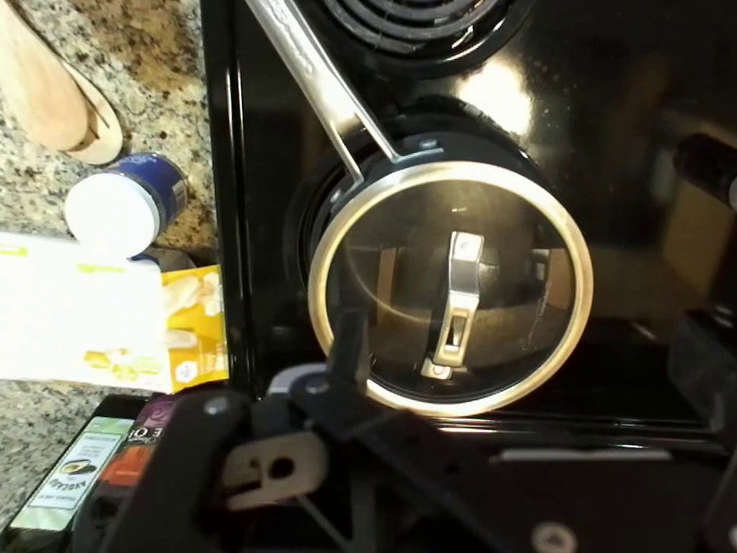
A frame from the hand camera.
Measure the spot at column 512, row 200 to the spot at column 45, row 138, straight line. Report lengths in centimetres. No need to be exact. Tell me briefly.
Roughly 39 cm.
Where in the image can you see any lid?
column 498, row 307
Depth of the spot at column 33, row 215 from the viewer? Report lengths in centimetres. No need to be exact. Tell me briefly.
Roughly 54 cm.
